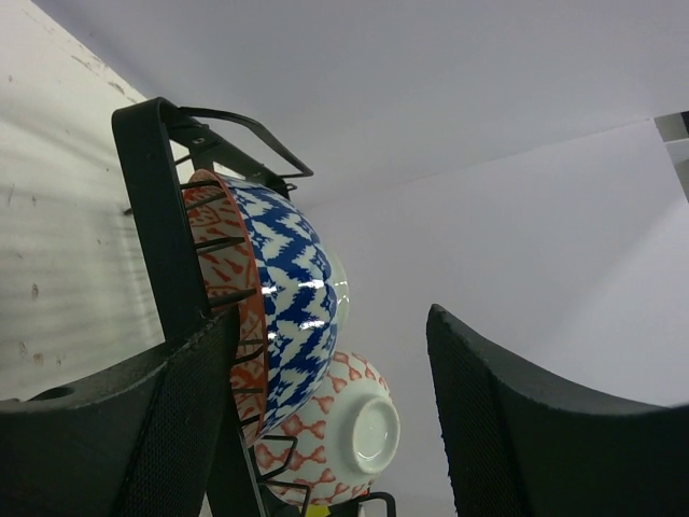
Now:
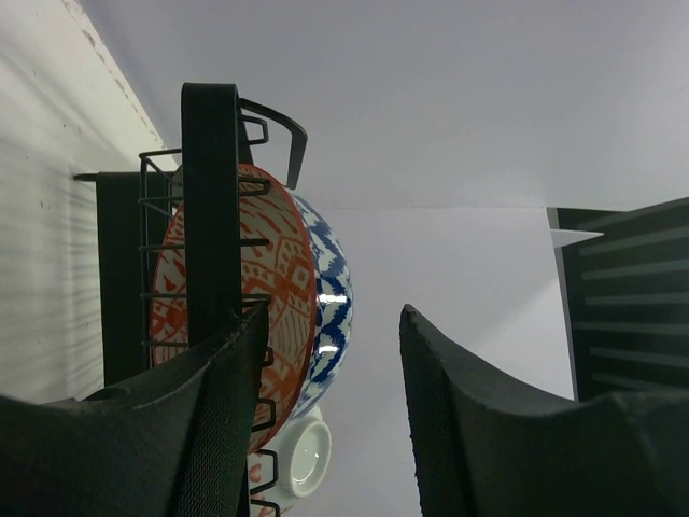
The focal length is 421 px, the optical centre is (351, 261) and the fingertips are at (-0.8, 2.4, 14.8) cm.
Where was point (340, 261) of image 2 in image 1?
[300, 243]
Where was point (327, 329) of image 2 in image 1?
[286, 314]
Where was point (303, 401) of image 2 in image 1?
[281, 388]
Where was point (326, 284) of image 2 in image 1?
[276, 271]
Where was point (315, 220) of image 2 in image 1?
[266, 208]
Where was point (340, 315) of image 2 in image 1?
[304, 297]
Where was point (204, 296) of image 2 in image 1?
[174, 303]
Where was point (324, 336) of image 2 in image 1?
[283, 323]
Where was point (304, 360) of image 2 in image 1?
[263, 350]
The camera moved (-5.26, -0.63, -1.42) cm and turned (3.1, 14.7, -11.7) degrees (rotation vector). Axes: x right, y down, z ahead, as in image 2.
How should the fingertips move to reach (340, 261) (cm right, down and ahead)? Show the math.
Same point in image 1: (300, 243)
Lens distortion: small
Without the rotation = (300, 243) rotated by (-3.1, -14.7, 11.7) degrees = (188, 243)
Parallax in x = 188 - 340 = -152 px
Pixels from centre = 188 - 351 = -163 px
Depth = (focal length * move right - pixels from centre * move ahead) / parallax = (421 * (-5.26) - (-163) * (-1.42)) / (-152) = (-2214.46 - 231.46) / (-152) = -2445.92 / (-152) = 16.1 cm
Right of the camera = (x - centre x) * depth / focal length = (340 - 351) * 16.1 / 421 = -0.4 cm
Down from the camera = (y - centre y) * depth / focal length = (261 - 261) * 16.1 / 421 = 0.0 cm
From the fingertips = (right, down, depth) - fingertips = (-0.4, 0.0, 16.1) - (-0.8, 2.4, 14.8) = (0.4, -2.4, 1.3) cm
If I closed now, would that point be between the fingertips? no
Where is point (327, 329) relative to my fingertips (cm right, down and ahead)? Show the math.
Same point in image 1: (286, 314)
Lens distortion: small
Without the rotation = (286, 314) rotated by (-3.1, -14.7, 11.7) degrees = (155, 315)
Parallax in x = 155 - 327 = -172 px
Pixels from centre = 155 - 351 = -196 px
Depth = (focal length * move right - pixels from centre * move ahead) / parallax = (421 * (-5.26) - (-196) * (-1.42)) / (-172) = (-2214.46 - 278.32) / (-172) = -2492.78 / (-172) = 14.5 cm
Right of the camera = (x - centre x) * depth / focal length = (327 - 351) * 14.5 / 421 = -0.8 cm
Down from the camera = (y - centre y) * depth / focal length = (329 - 261) * 14.5 / 421 = 2.3 cm
From the fingertips = (right, down, depth) - fingertips = (-0.8, 2.3, 14.5) - (-0.8, 2.4, 14.8) = (0.0, -0.1, -0.3) cm
If I closed now, would that point be between the fingertips? yes
